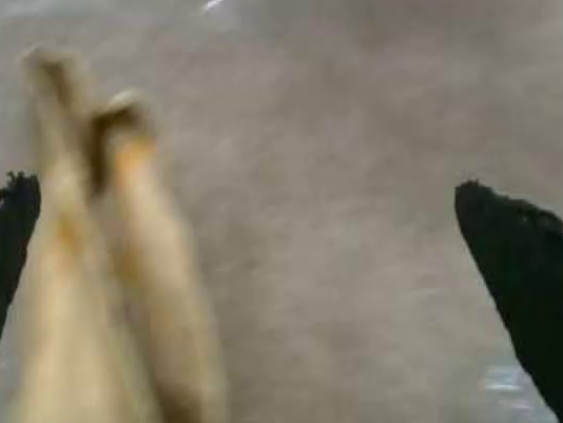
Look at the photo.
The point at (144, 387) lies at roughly 21.8 centimeters from the camera.
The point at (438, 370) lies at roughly 31.0 centimeters from the camera.
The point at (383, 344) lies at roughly 31.1 centimeters from the camera.
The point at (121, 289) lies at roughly 24.6 centimeters from the camera.
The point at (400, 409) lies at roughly 29.3 centimeters from the camera.
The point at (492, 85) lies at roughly 46.8 centimeters from the camera.
